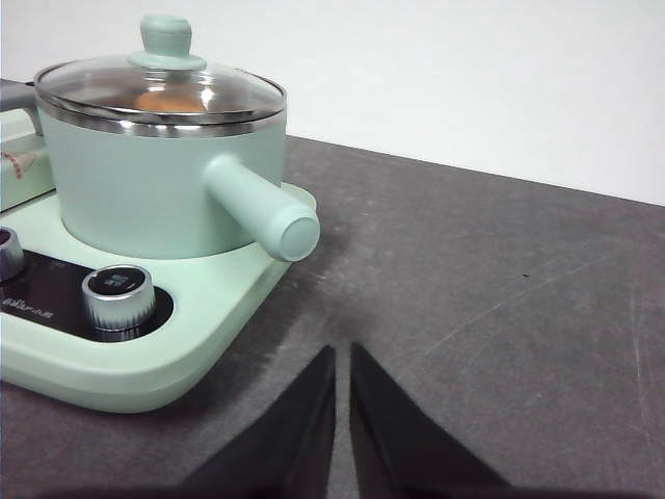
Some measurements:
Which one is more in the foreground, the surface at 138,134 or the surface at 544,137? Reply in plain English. In this photo, of the surface at 138,134 and the surface at 544,137, the one closer to the camera is the surface at 138,134.
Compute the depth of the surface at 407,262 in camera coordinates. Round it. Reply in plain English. The distance from the camera to the surface at 407,262 is 44 centimeters.
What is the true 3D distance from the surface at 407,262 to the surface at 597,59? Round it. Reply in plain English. Taking depth into account, the surface at 407,262 and the surface at 597,59 are 41 centimeters apart.
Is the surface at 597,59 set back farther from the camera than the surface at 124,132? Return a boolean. true
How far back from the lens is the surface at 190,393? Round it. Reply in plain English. Looking through the camera, the surface at 190,393 is about 28 centimeters away.
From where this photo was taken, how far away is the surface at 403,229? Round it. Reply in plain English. The surface at 403,229 lies at roughly 50 centimeters from the camera.
